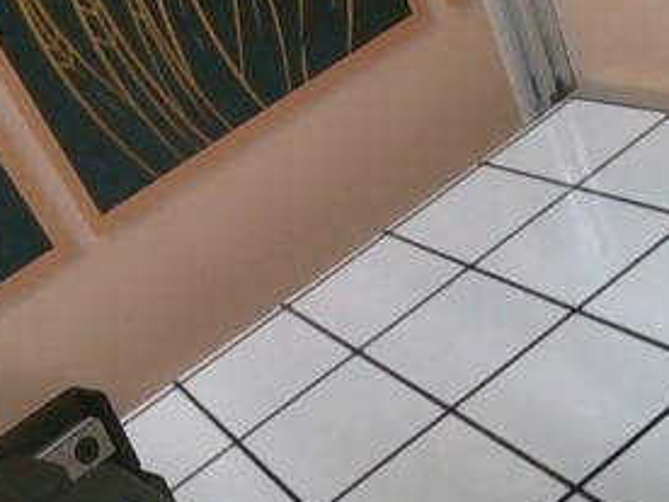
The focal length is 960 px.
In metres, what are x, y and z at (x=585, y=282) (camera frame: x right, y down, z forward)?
(0.152, 0.020, 0.606)

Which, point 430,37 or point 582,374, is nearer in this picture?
point 582,374

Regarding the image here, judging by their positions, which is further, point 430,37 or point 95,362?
point 430,37

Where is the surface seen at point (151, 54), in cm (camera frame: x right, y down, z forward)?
(-13.6, -14.4, 70.6)

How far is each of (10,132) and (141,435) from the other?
0.233 m

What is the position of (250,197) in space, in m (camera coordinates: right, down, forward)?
(-0.068, -0.042, 0.770)

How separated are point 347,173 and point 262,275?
11.1 centimetres

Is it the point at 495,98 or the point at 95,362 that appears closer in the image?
the point at 95,362

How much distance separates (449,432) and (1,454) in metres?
0.383

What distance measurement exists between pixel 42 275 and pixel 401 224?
27.7 centimetres

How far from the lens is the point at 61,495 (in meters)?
0.165

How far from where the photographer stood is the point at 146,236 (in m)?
0.733

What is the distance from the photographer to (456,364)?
1.926ft

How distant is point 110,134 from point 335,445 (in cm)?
29.4

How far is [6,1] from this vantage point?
0.644m

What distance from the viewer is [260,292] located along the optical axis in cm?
78.8

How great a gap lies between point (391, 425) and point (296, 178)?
11.20 inches

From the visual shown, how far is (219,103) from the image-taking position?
742 mm

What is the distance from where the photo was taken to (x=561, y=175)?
72.5 centimetres

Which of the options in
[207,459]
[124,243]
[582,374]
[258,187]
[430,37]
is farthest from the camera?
[430,37]

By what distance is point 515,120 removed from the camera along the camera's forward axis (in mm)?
887

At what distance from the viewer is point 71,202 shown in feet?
2.292

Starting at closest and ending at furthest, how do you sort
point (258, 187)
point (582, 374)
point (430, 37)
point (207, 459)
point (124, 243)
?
point (582, 374), point (207, 459), point (124, 243), point (258, 187), point (430, 37)
